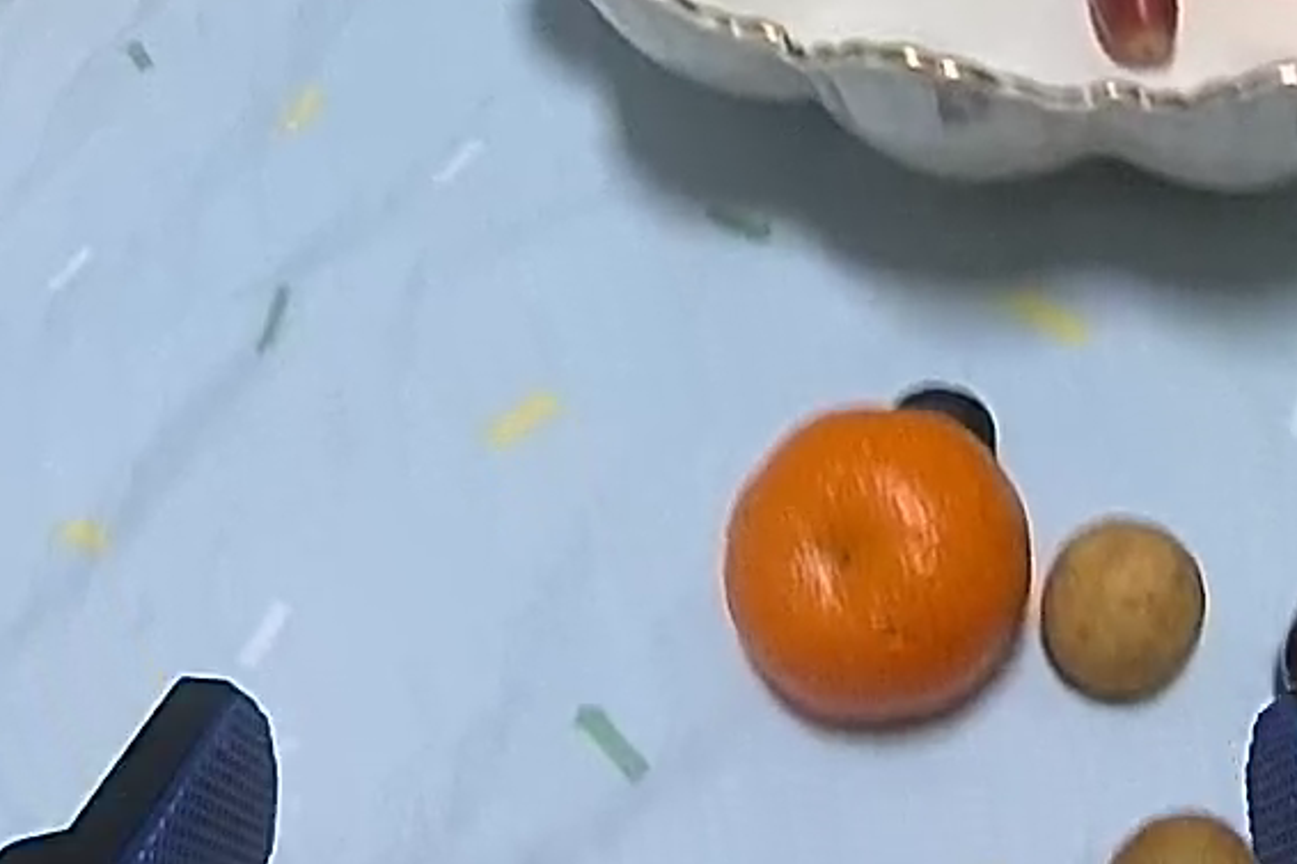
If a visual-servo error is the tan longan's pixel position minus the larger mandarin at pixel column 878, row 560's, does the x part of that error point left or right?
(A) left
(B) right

(B) right

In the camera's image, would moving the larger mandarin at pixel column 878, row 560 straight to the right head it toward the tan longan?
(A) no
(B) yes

(B) yes

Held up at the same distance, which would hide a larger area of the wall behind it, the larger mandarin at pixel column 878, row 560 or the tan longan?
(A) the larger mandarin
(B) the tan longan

(A) the larger mandarin

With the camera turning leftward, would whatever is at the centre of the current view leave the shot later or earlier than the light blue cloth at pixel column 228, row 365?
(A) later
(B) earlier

(B) earlier

